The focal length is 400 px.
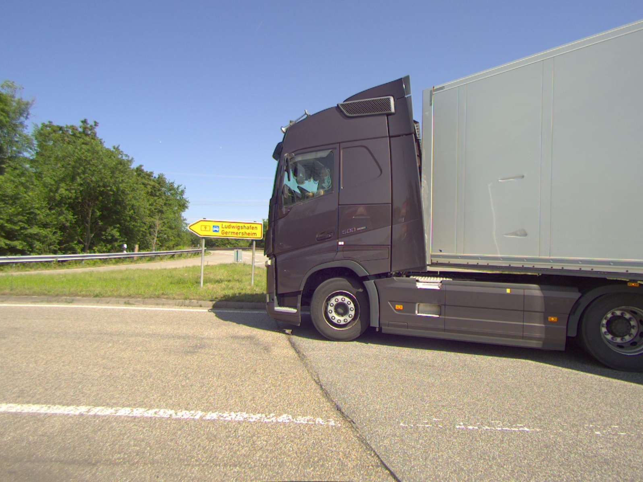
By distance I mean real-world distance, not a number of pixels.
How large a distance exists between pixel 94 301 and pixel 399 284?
23.5 ft

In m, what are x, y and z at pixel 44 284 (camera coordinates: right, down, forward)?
(-7.18, 1.09, 10.09)

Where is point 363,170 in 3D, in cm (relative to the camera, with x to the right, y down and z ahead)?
(65, -105, 620)

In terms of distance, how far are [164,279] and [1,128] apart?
40.6 meters

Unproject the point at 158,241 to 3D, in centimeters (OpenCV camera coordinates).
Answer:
(-2766, 8, 6662)

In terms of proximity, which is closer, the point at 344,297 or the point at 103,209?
the point at 344,297

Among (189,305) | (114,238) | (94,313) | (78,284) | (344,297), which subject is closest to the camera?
(344,297)

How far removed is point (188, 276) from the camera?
14.0 meters

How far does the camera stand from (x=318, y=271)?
20.7 ft

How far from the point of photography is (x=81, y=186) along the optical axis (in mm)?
28655

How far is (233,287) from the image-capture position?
1135cm

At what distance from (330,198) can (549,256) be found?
3.20m

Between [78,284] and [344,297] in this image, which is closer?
[344,297]

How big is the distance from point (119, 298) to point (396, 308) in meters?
6.74

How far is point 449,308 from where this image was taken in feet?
19.4

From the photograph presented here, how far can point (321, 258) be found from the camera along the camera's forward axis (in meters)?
6.33

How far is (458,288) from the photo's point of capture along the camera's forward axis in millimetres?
5792

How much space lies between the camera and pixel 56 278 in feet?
40.6

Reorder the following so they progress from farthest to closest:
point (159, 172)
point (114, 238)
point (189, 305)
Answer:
1. point (159, 172)
2. point (114, 238)
3. point (189, 305)

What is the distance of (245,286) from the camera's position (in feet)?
38.5

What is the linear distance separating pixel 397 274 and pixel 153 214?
211ft

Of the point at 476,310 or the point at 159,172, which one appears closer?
the point at 476,310

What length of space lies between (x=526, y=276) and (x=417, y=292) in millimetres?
2690
